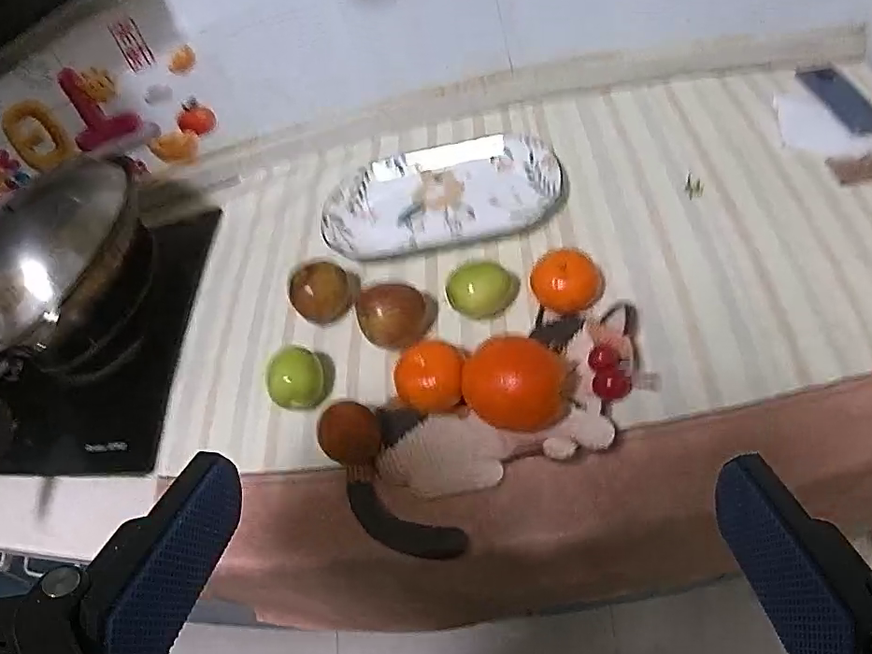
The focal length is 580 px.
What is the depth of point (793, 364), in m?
0.449
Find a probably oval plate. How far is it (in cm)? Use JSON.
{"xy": [488, 187], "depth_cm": 65.6}
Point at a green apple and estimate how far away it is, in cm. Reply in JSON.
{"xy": [482, 288], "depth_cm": 52.4}
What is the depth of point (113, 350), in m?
0.612
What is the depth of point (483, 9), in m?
0.657
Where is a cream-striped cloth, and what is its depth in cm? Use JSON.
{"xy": [784, 279], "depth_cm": 50.2}
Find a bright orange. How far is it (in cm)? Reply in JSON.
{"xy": [514, 376], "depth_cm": 44.1}
